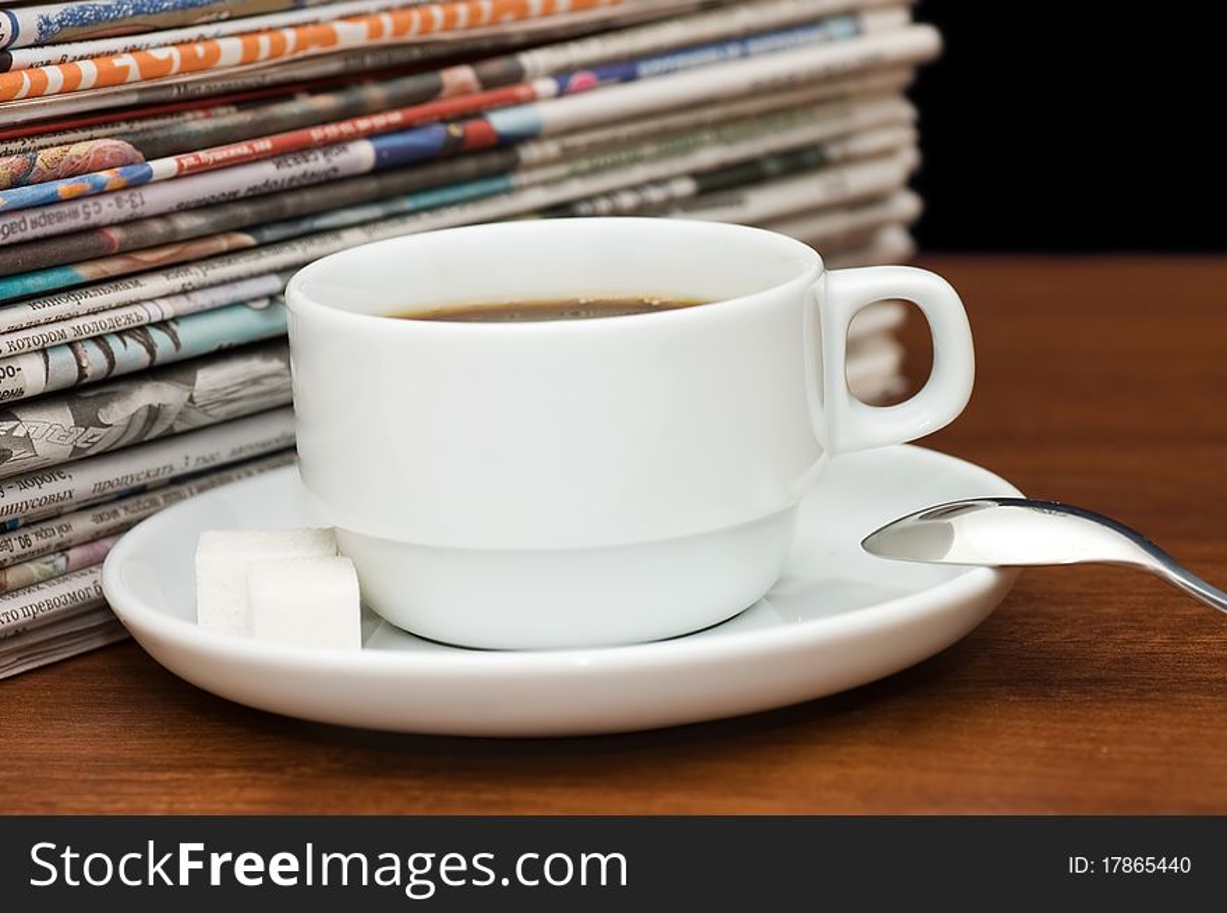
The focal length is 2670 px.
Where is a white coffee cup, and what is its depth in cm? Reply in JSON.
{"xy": [589, 420], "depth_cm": 39.9}
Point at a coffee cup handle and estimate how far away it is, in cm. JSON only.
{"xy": [946, 357], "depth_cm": 44.2}
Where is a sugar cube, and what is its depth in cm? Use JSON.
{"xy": [233, 569], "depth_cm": 41.9}
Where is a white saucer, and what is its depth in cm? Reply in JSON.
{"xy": [584, 685], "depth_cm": 38.2}
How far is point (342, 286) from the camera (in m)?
0.442
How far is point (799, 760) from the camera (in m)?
0.397
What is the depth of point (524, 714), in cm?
38.5
